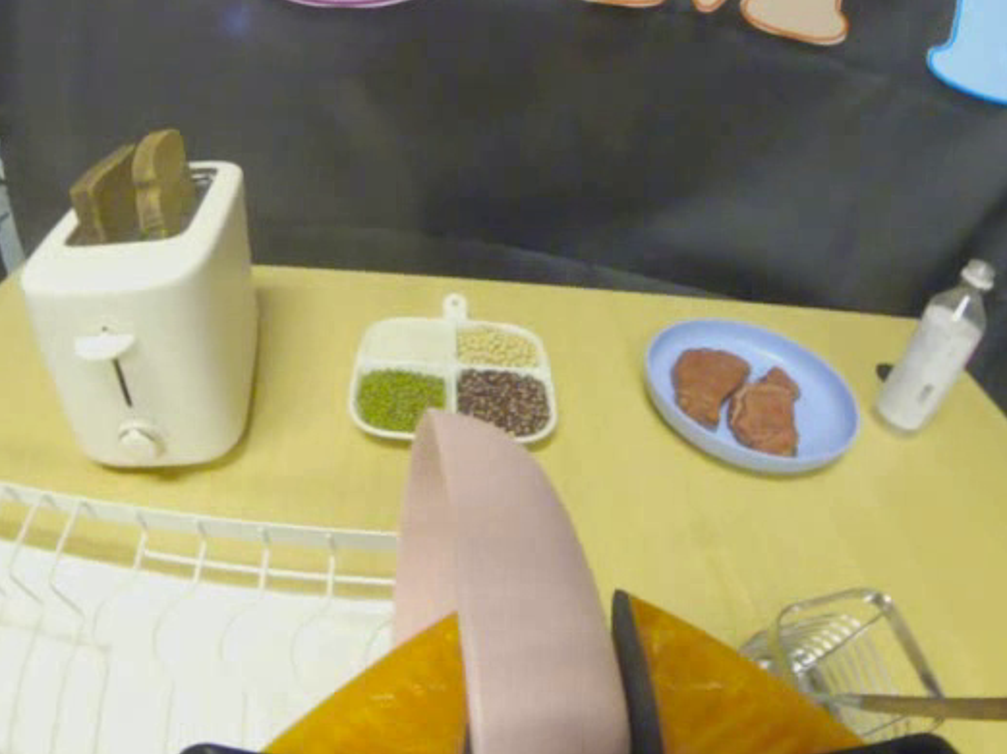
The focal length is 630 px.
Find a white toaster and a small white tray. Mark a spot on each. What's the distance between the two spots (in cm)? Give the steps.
White toaster: at (142, 304), depth ≈ 30.5 cm
Small white tray: at (408, 343), depth ≈ 55.8 cm
Offset across the image ≈ 10.5 cm
Depth offset = 55.8 − 30.5 = 25.3 cm
Total distance = √(offset across the image² + depth offset²) = √(10.5² + 25.3²) = 27.4 cm
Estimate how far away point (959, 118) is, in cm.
70.9
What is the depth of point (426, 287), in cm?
68.0
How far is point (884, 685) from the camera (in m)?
0.325
